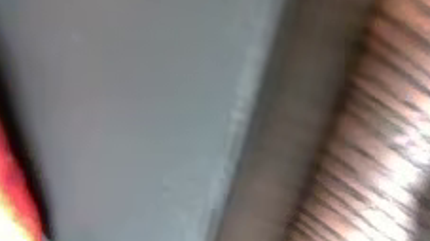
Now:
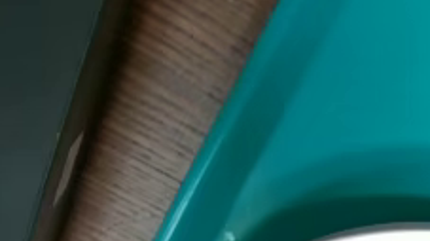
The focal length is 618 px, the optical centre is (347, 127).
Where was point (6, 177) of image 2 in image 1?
out of view
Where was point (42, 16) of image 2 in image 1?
[223, 24]
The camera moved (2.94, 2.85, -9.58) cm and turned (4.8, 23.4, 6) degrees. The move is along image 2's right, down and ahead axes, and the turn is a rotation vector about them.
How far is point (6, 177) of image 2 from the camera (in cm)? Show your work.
Match in image 1: out of view, so can't triangulate
Depth by eye ≈ 20.3 cm
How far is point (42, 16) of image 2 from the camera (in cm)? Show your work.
Match in image 1: (223, 24)
Lens distortion: small
Corrected for the turn = (223, 24) rotated by (-4.8, -23.4, -6) degrees = (-88, 93)
Disparity in x = -88 − 42 = -130 px
Pixels from centre = -88 − 347 = -435 px
Depth = (focal length × move right − pixels from centre × move ahead) ÷ disparity = (618 × 2.94 − (-435) × (-9.58)) ÷ (-130) = (1816.92 − 4167.3) ÷ (-130) = -2350.38 ÷ (-130) = 18.1 cm
